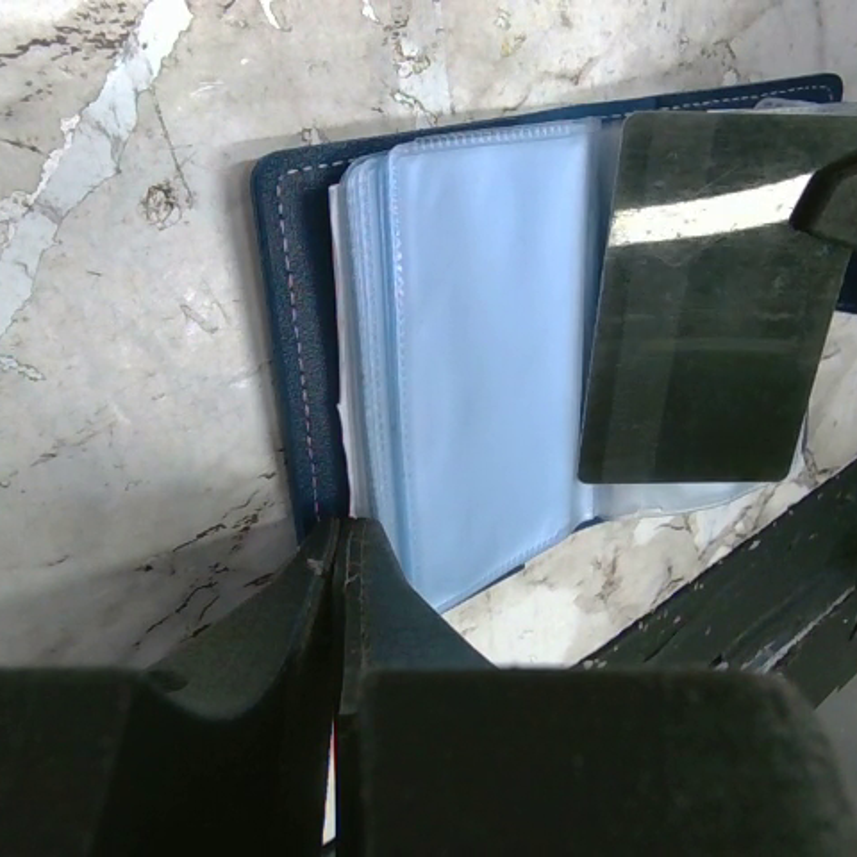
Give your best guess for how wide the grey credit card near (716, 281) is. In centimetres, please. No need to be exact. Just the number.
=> 5
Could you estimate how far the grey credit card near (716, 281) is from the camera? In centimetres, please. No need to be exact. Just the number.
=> 17
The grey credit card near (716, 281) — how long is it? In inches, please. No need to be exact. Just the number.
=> 3
